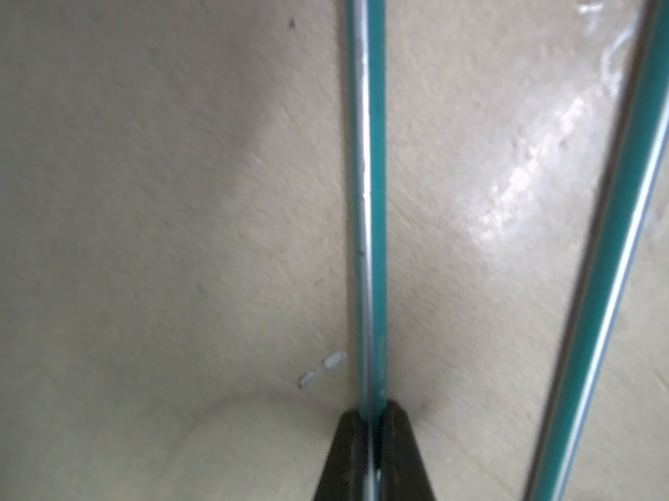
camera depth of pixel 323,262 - 7.3 centimeters
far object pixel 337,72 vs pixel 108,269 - pixel 108,269
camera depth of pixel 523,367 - 7.6 centimeters
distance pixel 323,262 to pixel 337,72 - 3.4 centimeters
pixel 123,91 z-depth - 6.6 centimeters
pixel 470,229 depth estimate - 6.7 centimeters
